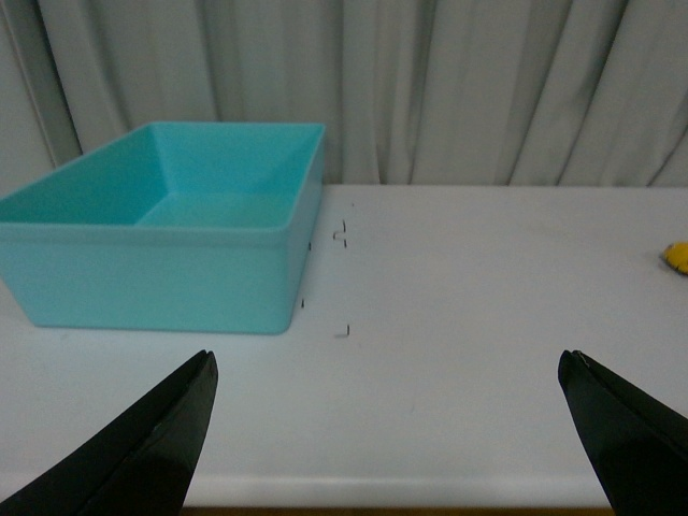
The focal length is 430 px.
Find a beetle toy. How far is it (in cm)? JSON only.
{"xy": [675, 255], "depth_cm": 47.4}
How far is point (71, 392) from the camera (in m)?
0.32
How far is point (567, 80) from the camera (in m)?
0.56
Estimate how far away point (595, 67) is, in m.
0.56
